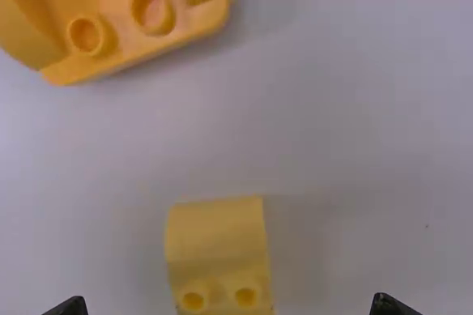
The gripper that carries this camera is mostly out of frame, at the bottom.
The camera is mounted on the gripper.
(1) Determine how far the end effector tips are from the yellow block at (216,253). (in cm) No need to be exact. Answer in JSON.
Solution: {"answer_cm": 2}
